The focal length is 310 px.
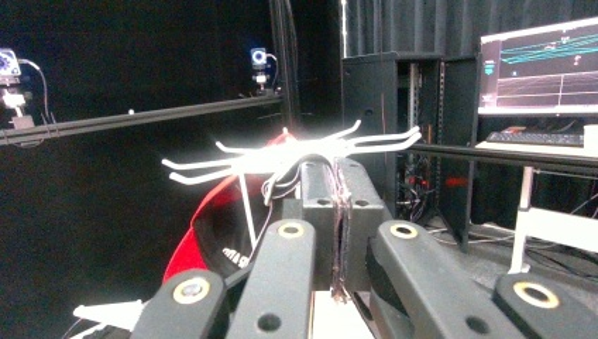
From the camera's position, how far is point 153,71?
3.888ft

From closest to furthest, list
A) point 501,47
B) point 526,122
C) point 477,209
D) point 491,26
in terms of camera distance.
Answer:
point 501,47
point 526,122
point 491,26
point 477,209

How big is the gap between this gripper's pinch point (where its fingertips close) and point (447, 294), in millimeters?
63

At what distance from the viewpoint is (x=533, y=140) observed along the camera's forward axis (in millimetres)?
1183

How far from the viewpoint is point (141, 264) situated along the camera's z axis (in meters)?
1.266

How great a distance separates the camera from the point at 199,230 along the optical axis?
389 mm

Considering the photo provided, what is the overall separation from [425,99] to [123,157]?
5.749ft

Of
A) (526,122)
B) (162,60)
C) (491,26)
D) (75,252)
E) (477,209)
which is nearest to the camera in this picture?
(75,252)

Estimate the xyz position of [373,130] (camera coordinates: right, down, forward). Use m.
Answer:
(0.397, -0.208, 1.613)

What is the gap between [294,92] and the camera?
1.589 m

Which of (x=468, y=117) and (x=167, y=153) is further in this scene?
(x=468, y=117)

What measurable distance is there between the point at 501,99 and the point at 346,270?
5.245 feet

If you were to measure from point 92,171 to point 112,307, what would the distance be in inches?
32.90

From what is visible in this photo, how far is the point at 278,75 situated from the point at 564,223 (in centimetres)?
147.5

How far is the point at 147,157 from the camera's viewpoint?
1.206 m

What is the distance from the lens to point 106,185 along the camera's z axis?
1123 mm

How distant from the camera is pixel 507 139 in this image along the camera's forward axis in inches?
49.19

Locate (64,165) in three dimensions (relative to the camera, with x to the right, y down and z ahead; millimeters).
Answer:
(-787, -14, 1023)

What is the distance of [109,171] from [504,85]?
65.47 inches

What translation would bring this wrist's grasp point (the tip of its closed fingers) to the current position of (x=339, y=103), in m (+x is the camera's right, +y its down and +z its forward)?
(0.207, -0.354, 1.484)

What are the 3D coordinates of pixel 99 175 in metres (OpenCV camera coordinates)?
(-0.718, 0.021, 1.101)

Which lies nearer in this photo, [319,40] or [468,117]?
[468,117]

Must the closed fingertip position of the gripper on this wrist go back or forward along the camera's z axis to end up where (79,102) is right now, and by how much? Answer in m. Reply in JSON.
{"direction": "forward", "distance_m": 0.919}

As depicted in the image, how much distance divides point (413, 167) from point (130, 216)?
1642 millimetres

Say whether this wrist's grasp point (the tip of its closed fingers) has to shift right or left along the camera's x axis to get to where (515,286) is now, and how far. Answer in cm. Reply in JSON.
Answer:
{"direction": "right", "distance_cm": 3.1}

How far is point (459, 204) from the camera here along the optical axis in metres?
1.640

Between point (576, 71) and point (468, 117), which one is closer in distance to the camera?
point (576, 71)
